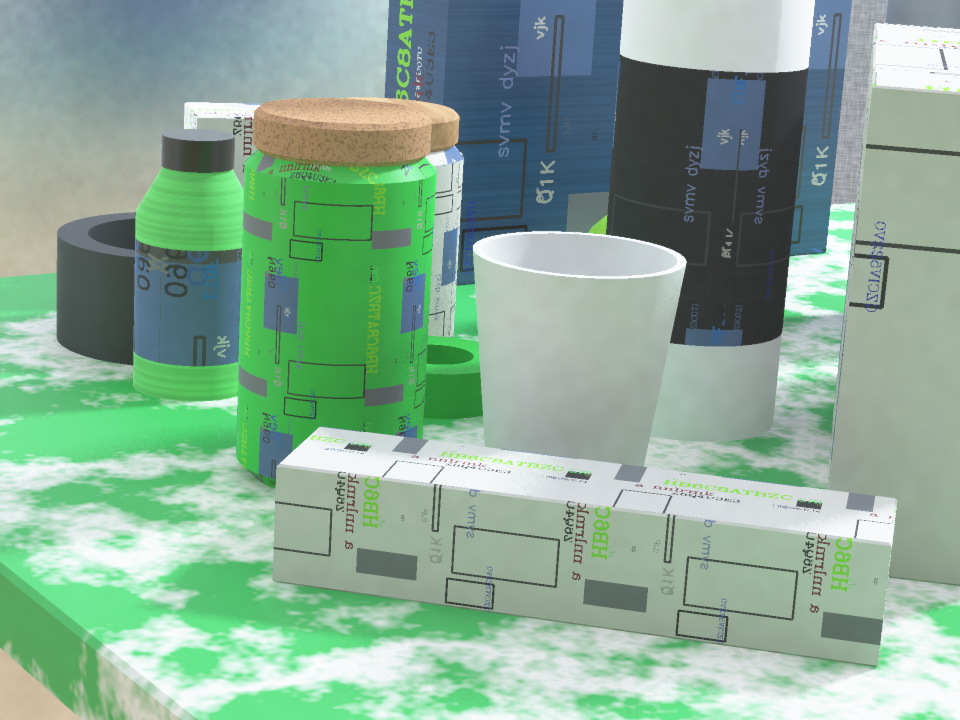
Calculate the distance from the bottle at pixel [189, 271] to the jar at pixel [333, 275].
13.6 cm

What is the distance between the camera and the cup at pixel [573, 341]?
71.0 cm

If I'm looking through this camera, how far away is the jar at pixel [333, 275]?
73.4 cm

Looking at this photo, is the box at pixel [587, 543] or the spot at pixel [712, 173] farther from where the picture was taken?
the spot at pixel [712, 173]

